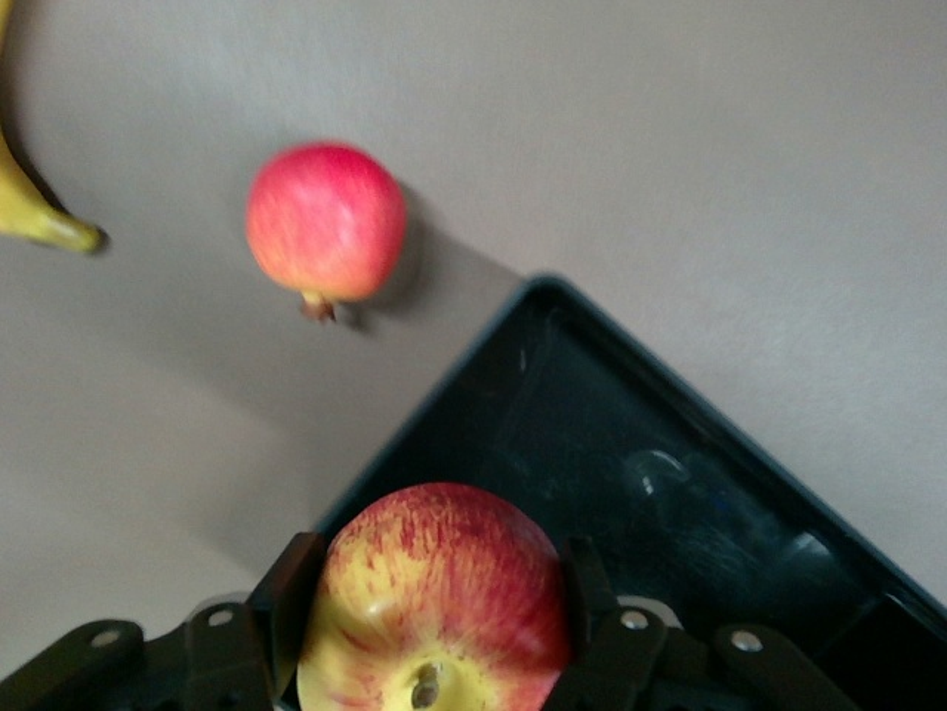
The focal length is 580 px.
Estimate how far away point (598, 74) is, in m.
0.303
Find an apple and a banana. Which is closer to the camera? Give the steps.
Apple: pixel (435, 591), depth: about 12.2 cm
Banana: pixel (31, 199), depth: about 31.3 cm
Comparison: 12.2 < 31.3
Answer: apple
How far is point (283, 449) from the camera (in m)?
0.355
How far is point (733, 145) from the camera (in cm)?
30.7
